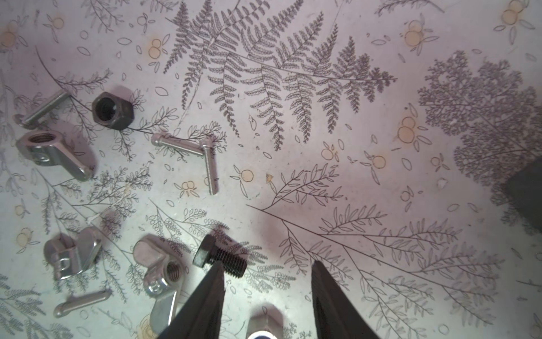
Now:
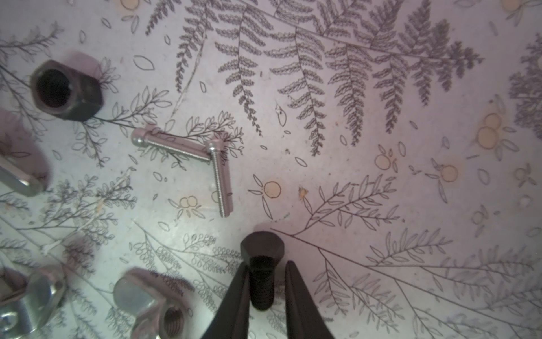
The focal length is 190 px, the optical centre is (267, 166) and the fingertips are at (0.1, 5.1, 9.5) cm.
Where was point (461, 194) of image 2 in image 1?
[390, 178]
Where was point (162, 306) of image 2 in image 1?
[166, 259]
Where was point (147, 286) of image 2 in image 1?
[157, 246]
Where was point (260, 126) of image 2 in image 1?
[238, 131]
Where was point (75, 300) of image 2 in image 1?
[106, 258]
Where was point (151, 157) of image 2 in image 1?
[164, 154]
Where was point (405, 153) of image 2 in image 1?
[343, 147]
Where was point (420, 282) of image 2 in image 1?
[363, 248]
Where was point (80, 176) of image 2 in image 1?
[116, 167]
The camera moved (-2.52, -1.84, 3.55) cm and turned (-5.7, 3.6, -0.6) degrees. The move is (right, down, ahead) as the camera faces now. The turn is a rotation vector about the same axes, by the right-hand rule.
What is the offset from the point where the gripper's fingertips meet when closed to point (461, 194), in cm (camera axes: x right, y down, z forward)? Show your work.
Match in image 1: (390, 178)
Lens distortion: small
Without the rotation = (390, 178) rotated by (5.7, -3.6, 0.6) degrees = (373, 160)
Parallax in x = 373 - 461 = -88 px
Pixels from centre = 373 - 267 = 106 px
Depth = (focal length * move right - pixels from centre * move ahead) / parallax = (190 * (-2.52) - 106 * 3.55) / (-88) = (-478.8 - 376.3) / (-88) = -855.1 / (-88) = 9.7 cm
Right of the camera = (x - centre x) * depth / focal length = (461 - 267) * 9.7 / 190 = 9.9 cm
Down from the camera = (y - centre y) * depth / focal length = (194 - 166) * 9.7 / 190 = 1.4 cm
From the fingertips = (right, down, depth) - fingertips = (9.9, 1.4, 9.7) - (0.1, 5.1, 9.5) = (9.8, -3.7, 0.2) cm
Would closing now pinch that exact spot? no
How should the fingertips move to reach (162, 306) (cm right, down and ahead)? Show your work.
Match in image 1: (166, 259)
Lens distortion: small
Without the rotation = (166, 259) rotated by (5.7, -3.6, 0.6) degrees = (154, 238)
Parallax in y = 238 - 306 = -68 px
Pixels from centre = 238 - 166 = 72 px
Depth = (focal length * move down - pixels from centre * move ahead) / parallax = (190 * (-1.84) - 72 * 3.55) / (-68) = (-349.6 - 255.6) / (-68) = -605.2 / (-68) = 8.9 cm
Right of the camera ~ -4.9 cm
Down from the camera ~ 6.1 cm
From the fingertips = (right, down, depth) - fingertips = (-4.9, 6.1, 8.9) - (0.1, 5.1, 9.5) = (-5.0, 1.0, -0.6) cm
Would closing now pinch that exact spot? maybe
